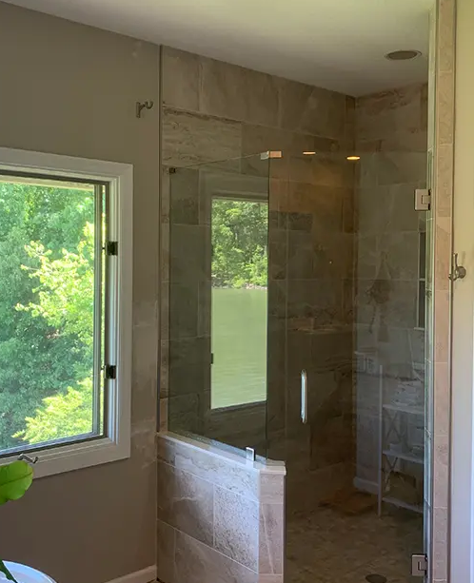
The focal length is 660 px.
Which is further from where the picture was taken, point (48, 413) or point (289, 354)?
point (289, 354)

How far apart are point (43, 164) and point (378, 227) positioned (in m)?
2.15

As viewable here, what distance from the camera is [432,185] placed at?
2848 millimetres

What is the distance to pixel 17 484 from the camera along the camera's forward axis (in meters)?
1.75

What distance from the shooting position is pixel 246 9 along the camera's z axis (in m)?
2.96

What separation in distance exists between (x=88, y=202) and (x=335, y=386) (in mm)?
1965

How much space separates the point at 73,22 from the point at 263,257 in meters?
1.50

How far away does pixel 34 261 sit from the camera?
311cm

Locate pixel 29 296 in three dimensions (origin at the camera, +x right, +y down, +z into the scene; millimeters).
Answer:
(-966, 23, 3095)

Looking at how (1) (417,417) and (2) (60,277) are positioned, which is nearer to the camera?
(2) (60,277)

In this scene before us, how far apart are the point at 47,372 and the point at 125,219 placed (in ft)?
2.78

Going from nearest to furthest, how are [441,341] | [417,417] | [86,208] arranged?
[441,341] < [86,208] < [417,417]

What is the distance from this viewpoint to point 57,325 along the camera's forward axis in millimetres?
3218

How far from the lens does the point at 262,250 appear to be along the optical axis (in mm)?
3686

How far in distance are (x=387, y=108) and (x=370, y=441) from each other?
2.17 meters

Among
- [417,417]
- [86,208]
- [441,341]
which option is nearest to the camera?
[441,341]

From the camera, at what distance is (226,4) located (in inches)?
115

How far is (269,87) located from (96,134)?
1256 millimetres

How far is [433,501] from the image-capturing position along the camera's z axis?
9.26ft

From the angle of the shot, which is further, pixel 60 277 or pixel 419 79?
pixel 419 79

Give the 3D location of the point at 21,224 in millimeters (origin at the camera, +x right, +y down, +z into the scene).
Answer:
(-987, -304, 3053)

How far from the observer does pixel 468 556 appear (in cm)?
273

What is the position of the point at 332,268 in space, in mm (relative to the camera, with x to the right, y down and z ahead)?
(601, -142, 4178)
